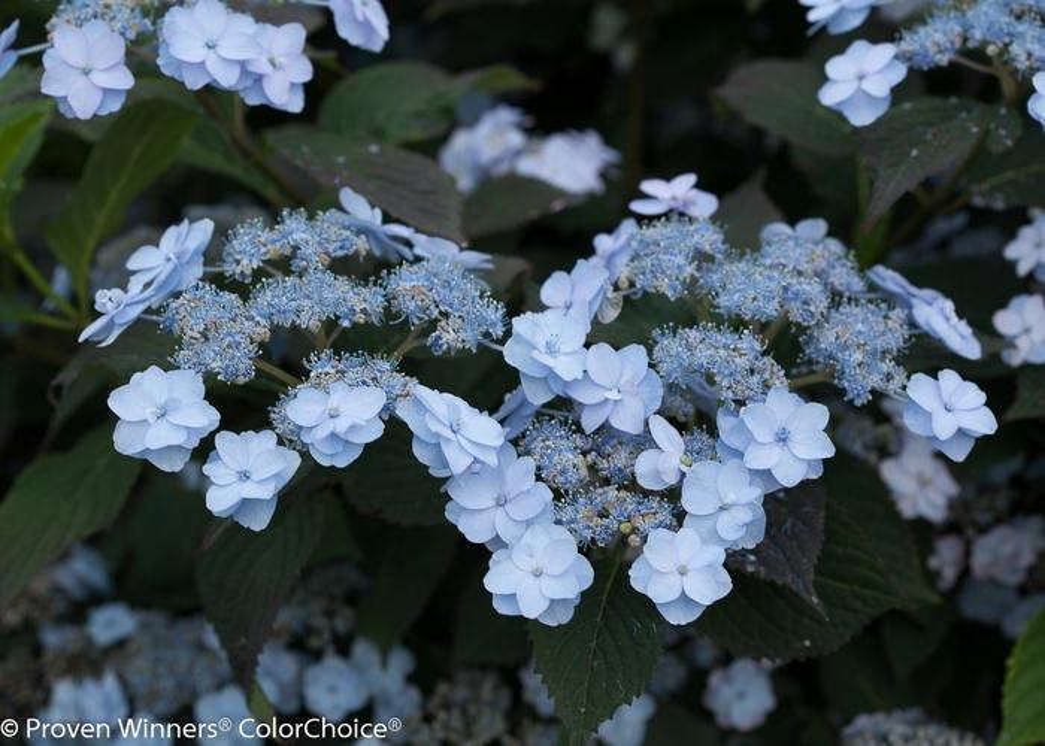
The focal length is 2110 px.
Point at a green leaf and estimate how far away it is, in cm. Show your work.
Position in the image: (117, 179)
Edge pixels: (60, 260), (170, 103)
Size in the image = sqrt((170 - 60)**2 + (260 - 103)**2) = 192 px
Actual size ~ 7.4 cm
Depth = focal length * actual size / size in the image = 2110 * 7.4 / 192 = 81.3 cm
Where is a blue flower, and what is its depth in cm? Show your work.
Position in the image: (161, 417)
Edge pixels: (112, 439), (203, 399)
Size in the image = sqrt((203 - 112)**2 + (439 - 399)**2) = 99 px
Actual size ~ 3.0 cm
Depth = focal length * actual size / size in the image = 2110 * 3.0 / 99 = 63.9 cm
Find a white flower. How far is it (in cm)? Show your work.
Position in the image: (539, 576)
Edge pixels: (493, 594), (585, 558)
Size in the image = sqrt((585 - 493)**2 + (594 - 558)**2) = 99 px
Actual size ~ 3.0 cm
Depth = focal length * actual size / size in the image = 2110 * 3.0 / 99 = 63.9 cm
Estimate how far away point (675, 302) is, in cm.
72.4
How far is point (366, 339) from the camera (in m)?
0.707
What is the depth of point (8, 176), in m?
0.799
